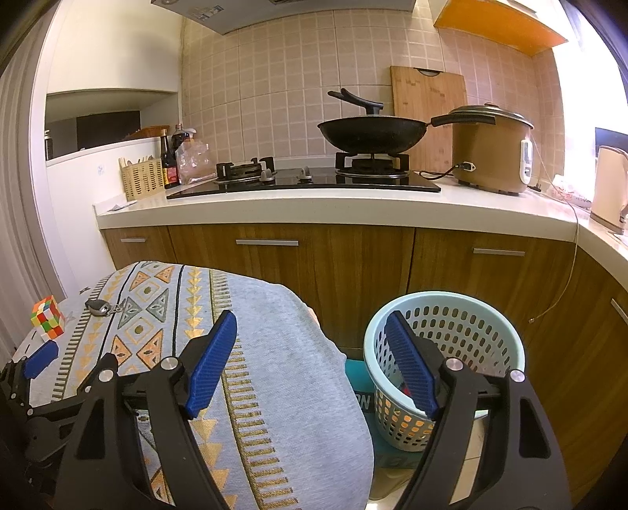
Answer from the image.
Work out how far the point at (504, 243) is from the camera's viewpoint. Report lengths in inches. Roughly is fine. approx. 15 in
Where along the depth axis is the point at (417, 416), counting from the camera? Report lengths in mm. approx. 217 mm
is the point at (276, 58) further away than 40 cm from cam yes
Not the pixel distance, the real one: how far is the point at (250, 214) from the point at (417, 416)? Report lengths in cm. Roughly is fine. approx. 45 cm
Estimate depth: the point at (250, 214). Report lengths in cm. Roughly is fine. approx. 47 cm
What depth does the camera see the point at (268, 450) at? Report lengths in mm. approx. 153 mm
